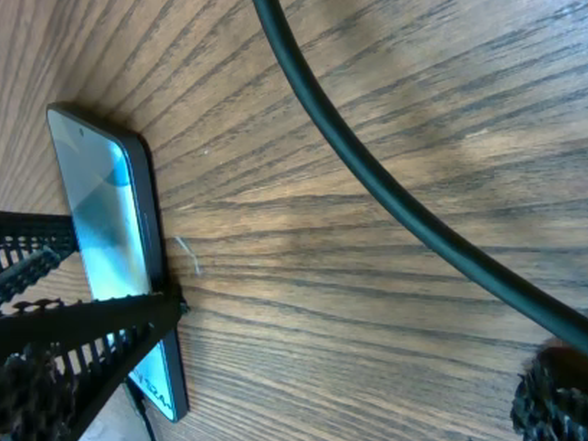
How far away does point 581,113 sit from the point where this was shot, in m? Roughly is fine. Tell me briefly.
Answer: That's 0.07 meters.
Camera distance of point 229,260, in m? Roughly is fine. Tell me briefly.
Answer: That's 0.16 meters.
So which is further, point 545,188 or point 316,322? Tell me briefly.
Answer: Point 316,322 is farther.
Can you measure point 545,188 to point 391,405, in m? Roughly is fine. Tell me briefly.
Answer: My estimate is 0.08 meters.
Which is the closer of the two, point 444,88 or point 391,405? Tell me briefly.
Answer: Point 444,88 is in front.
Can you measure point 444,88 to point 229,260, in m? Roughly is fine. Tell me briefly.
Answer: Roughly 0.10 meters in a straight line.
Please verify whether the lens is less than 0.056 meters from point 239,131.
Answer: Nope.
